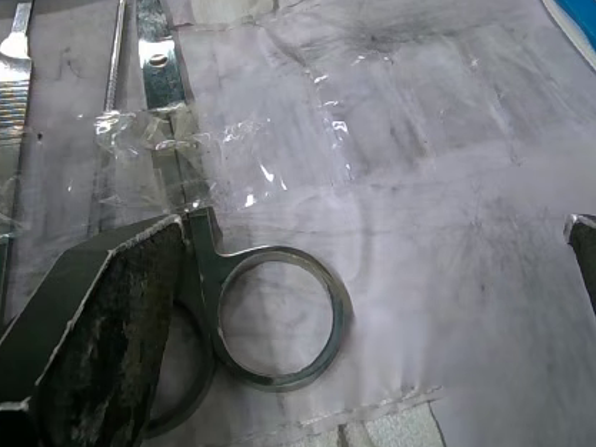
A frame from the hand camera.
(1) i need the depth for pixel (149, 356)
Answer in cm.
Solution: The depth is 8.7 centimetres.
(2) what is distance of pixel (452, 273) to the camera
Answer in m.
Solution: Pixel (452, 273) sits about 0.098 metres away.
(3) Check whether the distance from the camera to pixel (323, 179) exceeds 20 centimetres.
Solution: No
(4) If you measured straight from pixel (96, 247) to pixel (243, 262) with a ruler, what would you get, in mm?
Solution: ~26 millimetres
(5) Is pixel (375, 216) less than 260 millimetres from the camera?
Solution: Yes
